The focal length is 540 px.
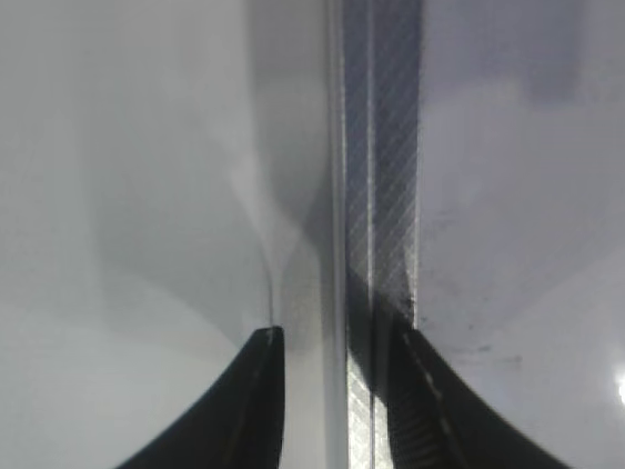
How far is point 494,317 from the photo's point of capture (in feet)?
0.477

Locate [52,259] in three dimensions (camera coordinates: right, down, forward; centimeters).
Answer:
(-6.1, 0.6, 13.2)

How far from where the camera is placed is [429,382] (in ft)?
0.300

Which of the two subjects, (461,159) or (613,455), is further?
(613,455)

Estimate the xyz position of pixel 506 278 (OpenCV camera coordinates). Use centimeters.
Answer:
(5.1, 1.1, 14.2)

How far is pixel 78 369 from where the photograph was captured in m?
0.142

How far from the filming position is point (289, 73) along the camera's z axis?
0.414 ft

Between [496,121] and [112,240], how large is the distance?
9.6cm

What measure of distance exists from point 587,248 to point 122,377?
12.6 centimetres

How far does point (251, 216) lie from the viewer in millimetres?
135

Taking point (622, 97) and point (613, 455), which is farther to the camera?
point (613, 455)

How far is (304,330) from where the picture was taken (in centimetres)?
14.7

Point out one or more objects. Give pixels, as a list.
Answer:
- frame rail (383,198)

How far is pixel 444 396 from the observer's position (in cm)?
8.8

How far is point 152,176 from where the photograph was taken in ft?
0.424

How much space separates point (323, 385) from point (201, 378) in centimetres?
3.3
